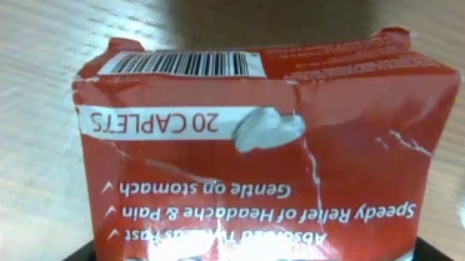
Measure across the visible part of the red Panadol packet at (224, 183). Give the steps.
Physical size ≈ 6.0 cm
Opposite edges: (87, 185), (425, 181)
Size in pixels = √((425 - 87)² + (185 - 181)²) = 338 px
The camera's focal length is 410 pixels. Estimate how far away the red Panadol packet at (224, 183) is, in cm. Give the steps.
Distance from the camera = focal length · physical size / size in pixels = 410 · 6.0 / 338 = 7.3 cm
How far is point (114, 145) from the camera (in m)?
0.068
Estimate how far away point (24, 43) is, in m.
0.139
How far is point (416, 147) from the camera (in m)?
0.071
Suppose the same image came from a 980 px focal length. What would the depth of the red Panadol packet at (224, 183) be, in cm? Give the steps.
Distance from the camera = focal length · physical size / size in pixels = 980 · 6.0 / 338 = 17.4 cm
